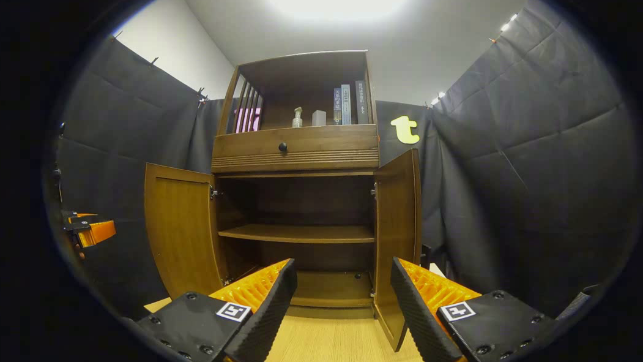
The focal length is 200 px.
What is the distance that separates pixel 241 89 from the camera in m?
0.755

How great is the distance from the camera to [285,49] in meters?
1.398

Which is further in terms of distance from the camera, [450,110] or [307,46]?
[307,46]

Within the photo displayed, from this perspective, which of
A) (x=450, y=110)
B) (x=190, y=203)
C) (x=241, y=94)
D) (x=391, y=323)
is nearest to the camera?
(x=391, y=323)

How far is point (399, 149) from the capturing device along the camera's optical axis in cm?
129.2

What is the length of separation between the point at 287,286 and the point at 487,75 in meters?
1.193

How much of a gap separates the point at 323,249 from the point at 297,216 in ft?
0.688

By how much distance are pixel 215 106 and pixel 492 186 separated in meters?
1.733

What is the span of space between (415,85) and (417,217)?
1641 millimetres

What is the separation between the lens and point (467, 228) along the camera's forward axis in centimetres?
83.2

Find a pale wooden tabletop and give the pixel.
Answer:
(338, 339)

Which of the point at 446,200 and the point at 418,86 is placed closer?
the point at 446,200

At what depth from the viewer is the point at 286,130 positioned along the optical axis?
1.897 feet

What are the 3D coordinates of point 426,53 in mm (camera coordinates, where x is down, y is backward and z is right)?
(-1201, -1123, 819)

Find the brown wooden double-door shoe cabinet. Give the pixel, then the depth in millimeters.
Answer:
(295, 198), 889 millimeters

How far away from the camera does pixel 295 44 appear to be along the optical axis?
4.375ft

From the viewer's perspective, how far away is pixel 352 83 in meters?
0.755

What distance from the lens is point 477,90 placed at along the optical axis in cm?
69.9

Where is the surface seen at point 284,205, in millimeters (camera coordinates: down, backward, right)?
(128, -891, -171)
